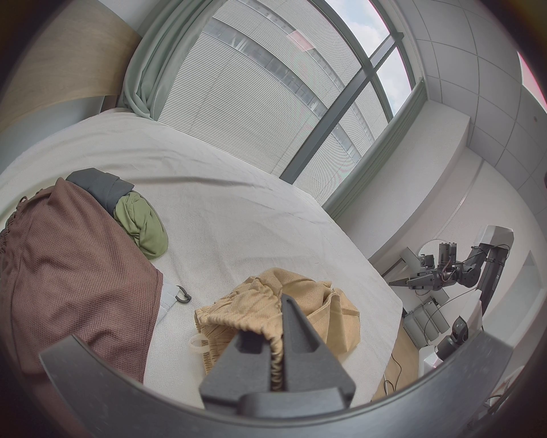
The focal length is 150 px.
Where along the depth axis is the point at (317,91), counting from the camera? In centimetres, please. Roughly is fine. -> The estimated depth of the point at (317,91) from the camera is 108 cm.
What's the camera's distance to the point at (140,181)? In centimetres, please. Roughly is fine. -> The distance from the camera to the point at (140,181) is 30 cm.
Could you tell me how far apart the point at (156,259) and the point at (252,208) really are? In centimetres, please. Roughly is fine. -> From the point at (156,259) to the point at (252,208) it is 39 cm.
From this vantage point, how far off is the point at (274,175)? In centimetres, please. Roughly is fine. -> Measured from the camera, the point at (274,175) is 153 cm away.
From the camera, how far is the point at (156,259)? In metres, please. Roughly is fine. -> The camera is separated from the point at (156,259) by 0.21 m.
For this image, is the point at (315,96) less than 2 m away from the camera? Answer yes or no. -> yes
